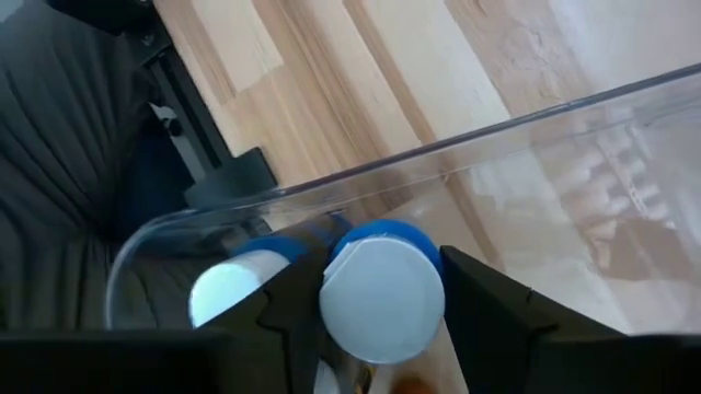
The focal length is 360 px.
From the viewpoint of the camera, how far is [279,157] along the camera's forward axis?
202mm

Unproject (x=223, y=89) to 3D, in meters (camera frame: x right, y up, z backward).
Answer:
(-0.073, 0.063, -0.206)

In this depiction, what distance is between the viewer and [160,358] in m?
0.03

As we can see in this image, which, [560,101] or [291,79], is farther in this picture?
[291,79]

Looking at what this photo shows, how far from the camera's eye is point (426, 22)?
0.587 feet

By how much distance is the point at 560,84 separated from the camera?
16.7cm

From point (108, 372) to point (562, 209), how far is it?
18.6cm

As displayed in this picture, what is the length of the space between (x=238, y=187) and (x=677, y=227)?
21.6cm

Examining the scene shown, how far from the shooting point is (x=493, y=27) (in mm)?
172

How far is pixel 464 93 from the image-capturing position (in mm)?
177

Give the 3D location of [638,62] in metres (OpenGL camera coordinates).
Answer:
(0.130, 0.061, -0.160)

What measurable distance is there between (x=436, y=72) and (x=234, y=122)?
0.378 ft

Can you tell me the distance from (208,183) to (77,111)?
461mm

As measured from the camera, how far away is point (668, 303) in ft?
0.54

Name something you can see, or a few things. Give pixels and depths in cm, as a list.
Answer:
- white cap (382, 301): 7.5 cm

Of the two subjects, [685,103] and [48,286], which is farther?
[48,286]

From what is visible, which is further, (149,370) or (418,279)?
(418,279)

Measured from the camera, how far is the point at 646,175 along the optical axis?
0.16 m
